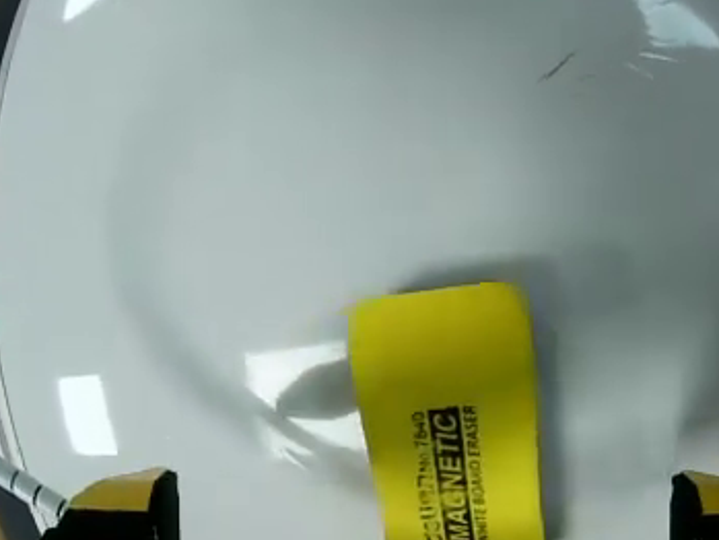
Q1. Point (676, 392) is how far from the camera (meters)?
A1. 0.115 m

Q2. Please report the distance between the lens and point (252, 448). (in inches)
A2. 6.1 in

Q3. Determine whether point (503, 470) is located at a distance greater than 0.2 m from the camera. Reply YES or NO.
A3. NO

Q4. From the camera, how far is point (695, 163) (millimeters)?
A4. 114 mm

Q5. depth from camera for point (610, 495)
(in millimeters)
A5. 119 mm

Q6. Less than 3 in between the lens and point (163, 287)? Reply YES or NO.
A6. NO

